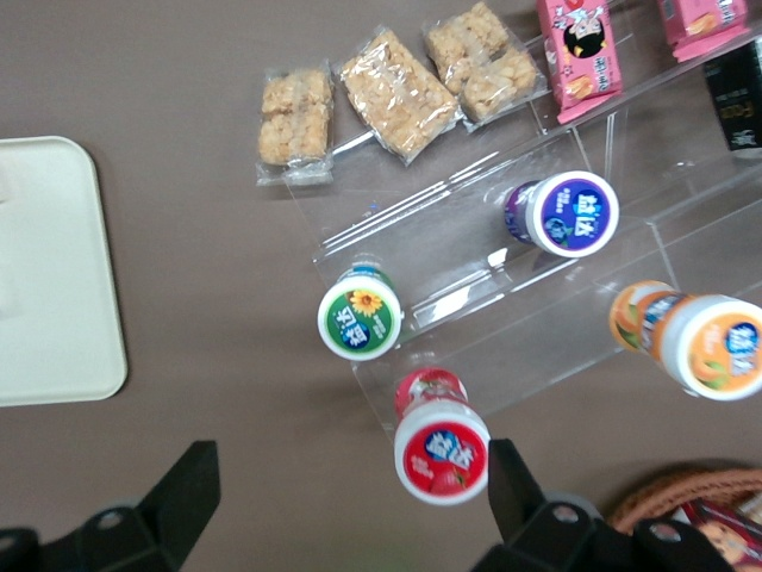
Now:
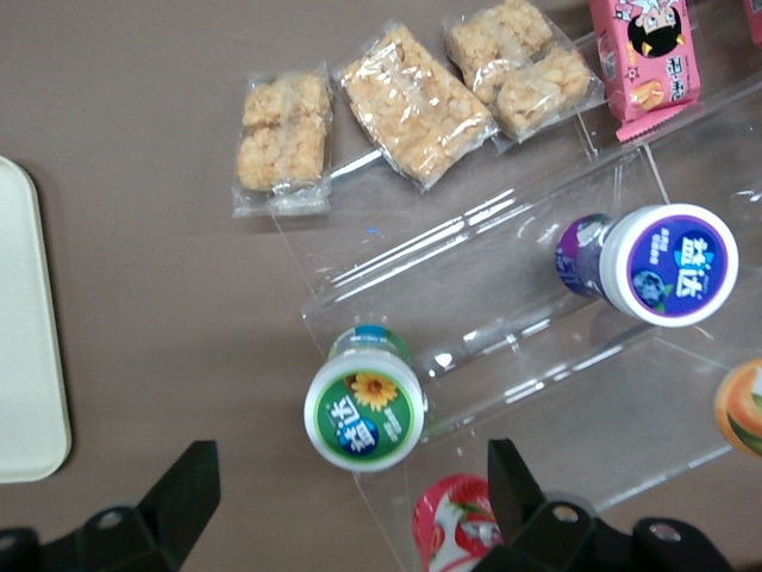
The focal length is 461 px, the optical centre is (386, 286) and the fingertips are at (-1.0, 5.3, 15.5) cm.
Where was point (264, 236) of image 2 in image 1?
[280, 202]
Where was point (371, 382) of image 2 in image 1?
[363, 296]
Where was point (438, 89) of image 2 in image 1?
[417, 83]
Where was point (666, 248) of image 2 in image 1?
[567, 202]
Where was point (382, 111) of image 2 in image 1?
[373, 100]
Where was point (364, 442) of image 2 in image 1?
[360, 339]
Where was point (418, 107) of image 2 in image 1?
[402, 97]
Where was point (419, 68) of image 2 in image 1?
[402, 65]
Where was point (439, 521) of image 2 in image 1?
[412, 392]
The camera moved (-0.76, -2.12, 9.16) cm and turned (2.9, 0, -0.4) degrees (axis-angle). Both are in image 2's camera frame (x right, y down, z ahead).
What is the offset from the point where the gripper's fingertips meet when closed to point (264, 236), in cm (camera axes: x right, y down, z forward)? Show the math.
In image 1: (280, 202)
Lens distortion: small
Corrected for the turn = (280, 202) rotated by (-2.9, 0, 0.4) degrees = (281, 225)
Disparity in x = 281 - 264 = 17 px
Pixels from centre = 281 - 386 = -105 px
Depth = (focal length * move right - pixels from centre * move ahead) / disparity = (461 * (-0.76) - (-105) * 9.16) / 17 = (-350.36 - (-961.8)) / 17 = 611.44 / 17 = 36.0 cm
Right of the camera = (x - centre x) * depth / focal length = (264 - 386) * 36.0 / 461 = -9.5 cm
Down from the camera = (y - centre y) * depth / focal length = (236 - 286) * 36.0 / 461 = -3.9 cm
Offset = (right, down, depth) - fingertips = (-9.5, -3.9, 36.0) - (-1.0, 5.3, 15.5) = (-8.5, -9.2, 20.5) cm
Between the fingers? no
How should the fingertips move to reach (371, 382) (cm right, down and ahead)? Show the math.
In image 1: (363, 296)
Lens distortion: small
Corrected for the turn = (363, 296) rotated by (-2.9, 0, 0.4) degrees = (363, 319)
Disparity in y = 319 - 382 = -63 px
Pixels from centre = 319 - 286 = 33 px
Depth = (focal length * move down - pixels from centre * move ahead) / disparity = (461 * (-2.12) - 33 * 9.16) / (-63) = (-977.32 - 302.28) / (-63) = -1279.6 / (-63) = 20.3 cm
Right of the camera = (x - centre x) * depth / focal length = (371 - 386) * 20.3 / 461 = -0.7 cm
Down from the camera = (y - centre y) * depth / focal length = (382 - 286) * 20.3 / 461 = 4.2 cm
Offset = (right, down, depth) - fingertips = (-0.7, 4.2, 20.3) - (-1.0, 5.3, 15.5) = (0.3, -1.1, 4.8) cm
Between the fingers? no
